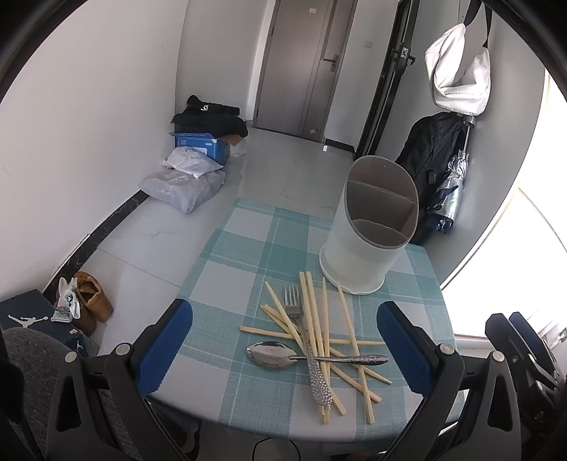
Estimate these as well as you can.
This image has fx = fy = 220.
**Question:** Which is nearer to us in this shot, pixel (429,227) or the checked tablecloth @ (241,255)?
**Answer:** the checked tablecloth @ (241,255)

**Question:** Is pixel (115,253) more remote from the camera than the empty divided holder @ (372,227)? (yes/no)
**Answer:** yes

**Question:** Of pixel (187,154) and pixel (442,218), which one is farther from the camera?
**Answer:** pixel (187,154)

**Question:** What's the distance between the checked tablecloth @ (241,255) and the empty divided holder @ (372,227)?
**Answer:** 191 mm

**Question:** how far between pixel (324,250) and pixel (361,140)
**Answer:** 2163 mm

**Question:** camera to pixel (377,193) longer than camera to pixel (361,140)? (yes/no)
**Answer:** no

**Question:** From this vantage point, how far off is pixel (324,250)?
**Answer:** 328 mm

